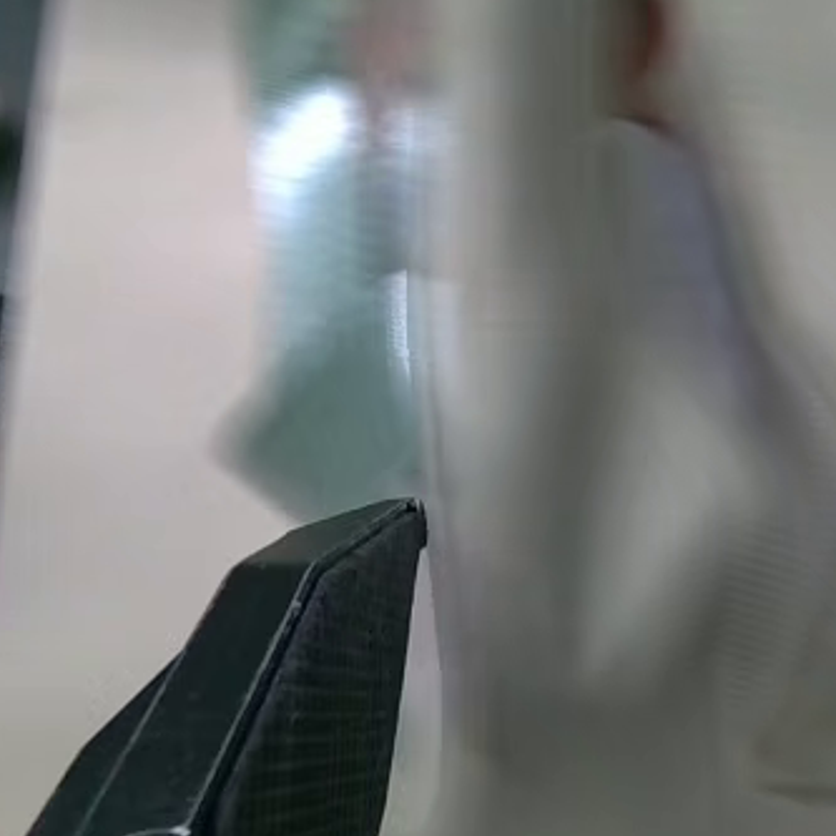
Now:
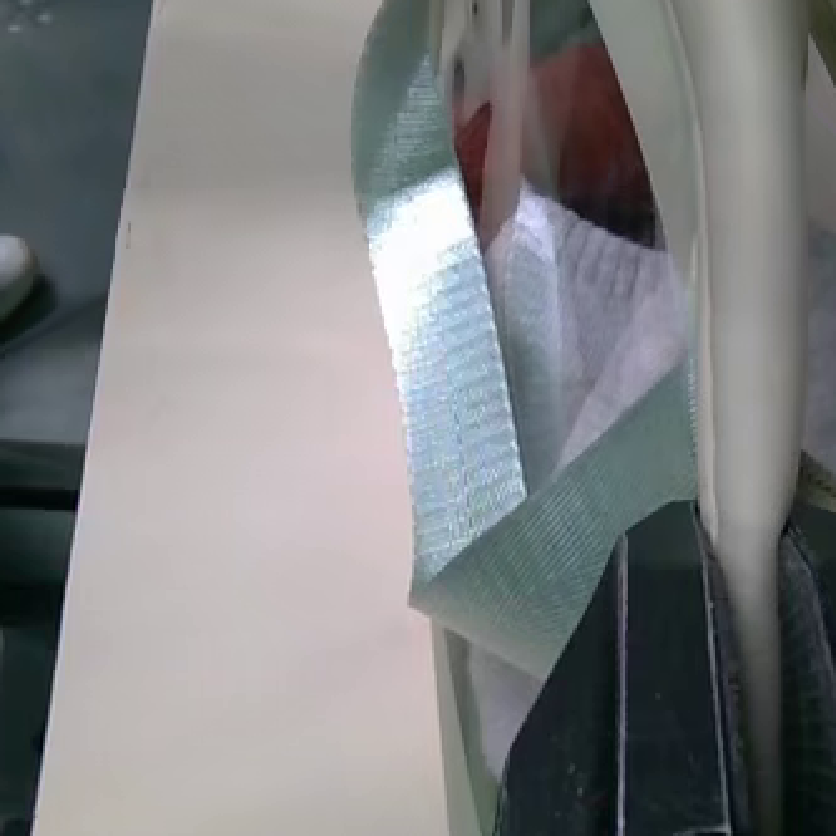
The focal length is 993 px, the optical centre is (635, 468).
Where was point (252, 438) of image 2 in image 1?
[163, 314]
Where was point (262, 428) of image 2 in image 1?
[173, 304]
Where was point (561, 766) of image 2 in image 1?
on the gripper
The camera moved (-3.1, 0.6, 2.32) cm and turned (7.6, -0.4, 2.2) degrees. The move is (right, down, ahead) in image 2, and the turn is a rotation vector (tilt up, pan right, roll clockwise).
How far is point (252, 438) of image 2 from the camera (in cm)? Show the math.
Match in image 1: (163, 314)
Lens distortion: small
Corrected for the turn = (163, 314) rotated by (-7.6, 0.4, -2.2) degrees = (173, 465)
Shift in x = 173 − 252 = -79 px
Pixels from centre = 173 − 635 = -462 px
Depth = (focal length × move right − pixels from centre × move ahead) ÷ shift = (993 × (-3.1) − (-462) × 2.32) ÷ (-79) = (-3078.3 − (-1071.84)) ÷ (-79) = -2006.46 ÷ (-79) = 25.4 cm
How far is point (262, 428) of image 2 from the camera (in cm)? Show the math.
Match in image 1: (173, 304)
Lens distortion: small
Corrected for the turn = (173, 304) rotated by (-7.6, 0.4, -2.2) degrees = (183, 455)
Shift in x = 183 − 262 = -79 px
Pixels from centre = 183 − 635 = -452 px
Depth = (focal length × move right − pixels from centre × move ahead) ÷ shift = (993 × (-3.1) − (-452) × 2.32) ÷ (-79) = (-3078.3 − (-1048.64)) ÷ (-79) = -2029.66 ÷ (-79) = 25.7 cm
